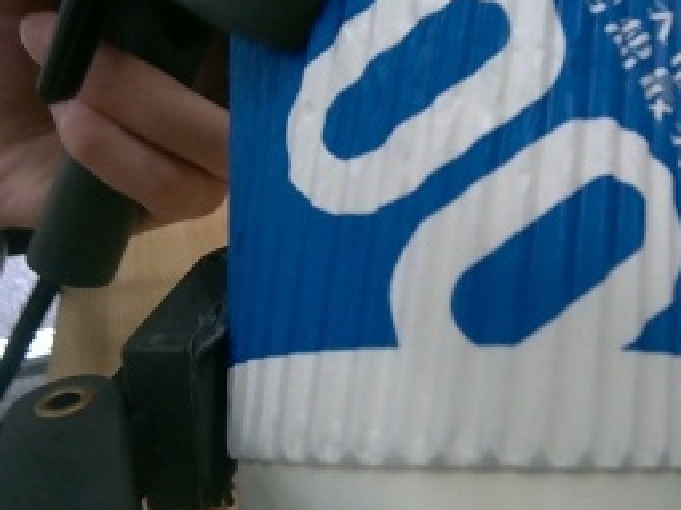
Q1. Checking: how far is the cup at (479,257) from my camera right now?
A1. 5 centimeters

Q2. So how far away from us is the spot at pixel (198,246) in this picture?
A2. 33 centimeters

Q3. Find the depth of the spot at pixel (54,367).
A3. 25 centimeters

Q4. distance from camera to the spot at pixel (321,217)?
A4. 6 centimeters

Q5. Estimate the distance from the camera to the spot at pixel (12,97).
A5. 17 centimeters

Q6. Identify the one closer to the camera: the spot at pixel (188,52) or the spot at pixel (415,57).
A6. the spot at pixel (415,57)

Q7. Depth to the spot at pixel (196,401), please.
A7. 7 centimeters

